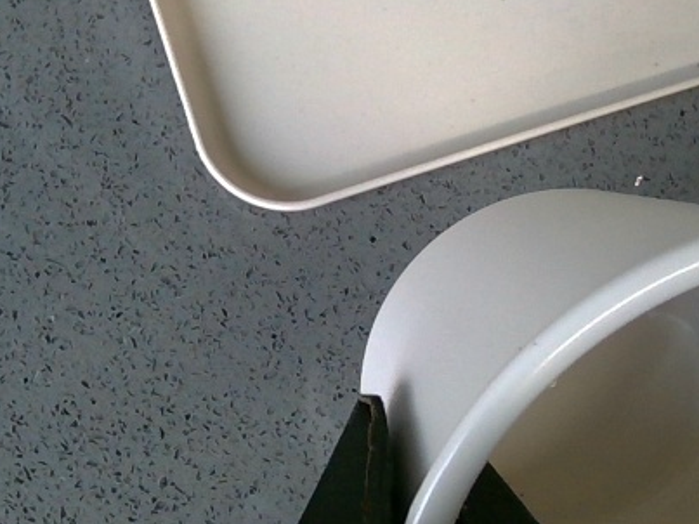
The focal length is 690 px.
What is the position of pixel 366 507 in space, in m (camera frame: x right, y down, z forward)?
(0.002, 0.026, 0.073)

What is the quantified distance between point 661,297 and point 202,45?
0.747 ft

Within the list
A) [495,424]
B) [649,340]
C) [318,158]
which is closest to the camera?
[495,424]

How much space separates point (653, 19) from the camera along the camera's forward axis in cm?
27.8

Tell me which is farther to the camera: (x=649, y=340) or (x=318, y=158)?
(x=318, y=158)

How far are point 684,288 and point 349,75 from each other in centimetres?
21.2

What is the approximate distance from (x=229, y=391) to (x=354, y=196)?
3.20 inches

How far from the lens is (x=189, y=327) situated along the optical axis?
0.773 ft

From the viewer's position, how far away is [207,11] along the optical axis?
26.2 cm

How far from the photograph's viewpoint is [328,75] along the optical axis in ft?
0.858

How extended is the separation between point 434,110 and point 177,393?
0.139m

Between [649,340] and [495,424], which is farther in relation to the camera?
[649,340]

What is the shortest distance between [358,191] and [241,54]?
0.228 ft

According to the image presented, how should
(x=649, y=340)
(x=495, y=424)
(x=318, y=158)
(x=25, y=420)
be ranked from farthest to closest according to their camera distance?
(x=318, y=158) > (x=25, y=420) > (x=649, y=340) > (x=495, y=424)

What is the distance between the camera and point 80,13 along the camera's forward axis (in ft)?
0.839

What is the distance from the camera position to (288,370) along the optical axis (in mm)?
236

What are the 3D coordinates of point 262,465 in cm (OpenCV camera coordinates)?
(-2.9, 6.8, 22.9)

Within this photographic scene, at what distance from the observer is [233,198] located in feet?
0.807

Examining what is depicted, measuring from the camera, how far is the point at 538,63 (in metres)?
0.270

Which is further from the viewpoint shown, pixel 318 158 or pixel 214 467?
pixel 318 158

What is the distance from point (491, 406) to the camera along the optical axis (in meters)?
0.068

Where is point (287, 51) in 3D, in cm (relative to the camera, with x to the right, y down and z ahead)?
(-2.4, -8.0, 26.2)

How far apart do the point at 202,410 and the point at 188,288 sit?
42 millimetres
